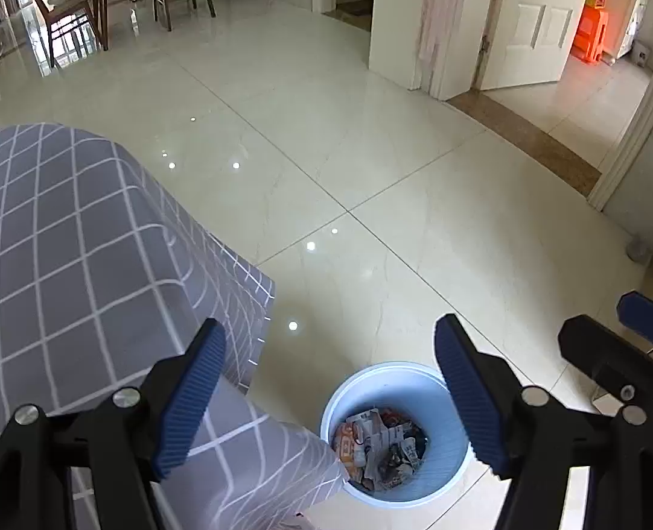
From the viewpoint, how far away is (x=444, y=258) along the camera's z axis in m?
1.04

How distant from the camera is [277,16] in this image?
7.224 ft

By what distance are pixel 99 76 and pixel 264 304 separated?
7.035ft

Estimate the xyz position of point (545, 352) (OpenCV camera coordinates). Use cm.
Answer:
(59.2, 25.2, 87.0)

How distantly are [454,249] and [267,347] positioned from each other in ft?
1.98

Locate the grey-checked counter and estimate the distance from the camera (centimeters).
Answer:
(24, 259), 16.5 centimeters

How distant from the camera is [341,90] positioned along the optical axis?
61.62 inches

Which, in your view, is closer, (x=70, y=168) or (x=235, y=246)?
(x=70, y=168)

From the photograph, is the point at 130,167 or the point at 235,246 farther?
the point at 235,246

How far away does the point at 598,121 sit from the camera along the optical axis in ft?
5.19

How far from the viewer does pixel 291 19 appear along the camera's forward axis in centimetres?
216.1

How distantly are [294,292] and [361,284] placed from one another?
179 millimetres

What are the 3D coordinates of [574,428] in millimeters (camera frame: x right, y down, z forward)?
(56, 39, 65)

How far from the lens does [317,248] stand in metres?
1.06

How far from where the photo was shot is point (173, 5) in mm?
2539

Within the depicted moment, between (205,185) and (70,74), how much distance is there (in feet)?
5.82

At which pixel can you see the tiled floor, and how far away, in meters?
(386, 163), 1.277 meters

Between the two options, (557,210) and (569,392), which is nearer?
(569,392)

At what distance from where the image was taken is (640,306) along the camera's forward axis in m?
0.14
